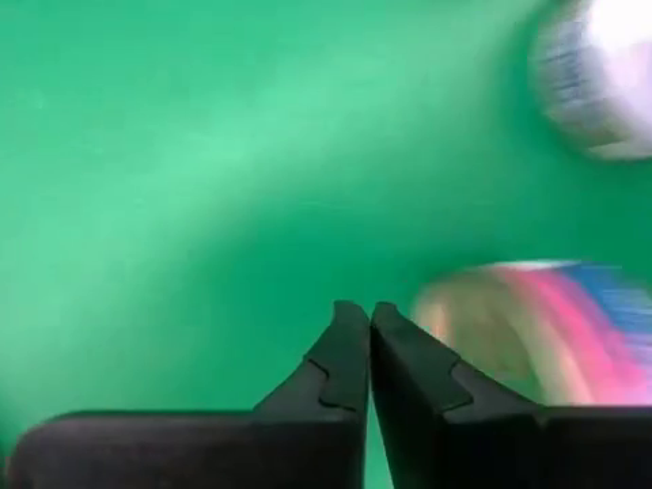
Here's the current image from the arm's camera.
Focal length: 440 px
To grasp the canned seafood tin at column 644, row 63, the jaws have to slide right.
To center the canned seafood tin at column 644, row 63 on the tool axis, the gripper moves 11 centimeters to the right and 6 centimeters up.
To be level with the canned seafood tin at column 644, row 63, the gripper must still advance 8 centimeters.
